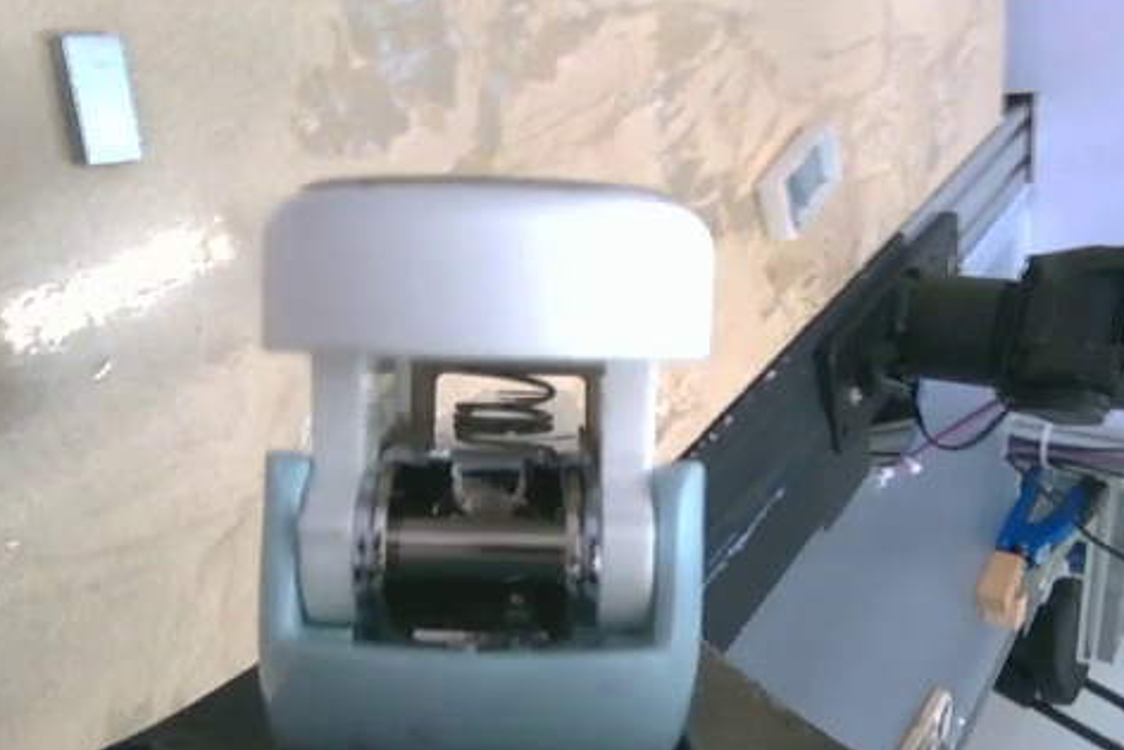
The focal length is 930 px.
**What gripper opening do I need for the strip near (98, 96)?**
Around 1.4 centimeters across.

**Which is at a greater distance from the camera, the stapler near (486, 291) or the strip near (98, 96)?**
The strip.

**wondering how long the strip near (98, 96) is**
It measures roughly 2.6 centimeters.

